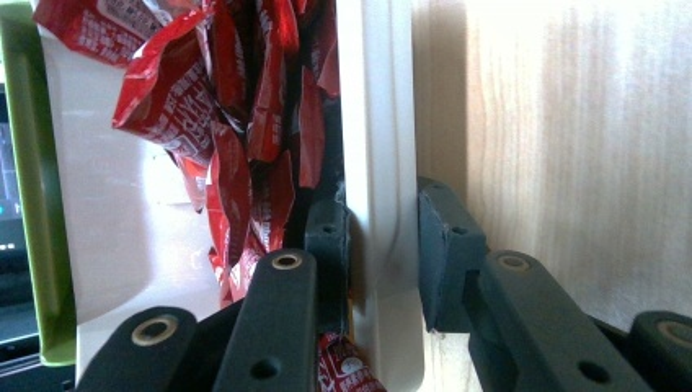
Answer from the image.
Length of the straight line joining pixel x=622, y=258 and pixel x=467, y=195 in meters?
around 0.047 metres
Determine whether pixel x=121, y=183 is positioned farther from the camera than pixel x=467, y=195.
yes
Distance from pixel x=121, y=183 to pixel x=152, y=200 in meters?
around 0.016 metres
Which sits closer to the camera, pixel x=152, y=200 or pixel x=622, y=258, in this frame?
pixel x=622, y=258
Estimate depth: pixel x=531, y=231. Give it in meters.
around 0.105 metres
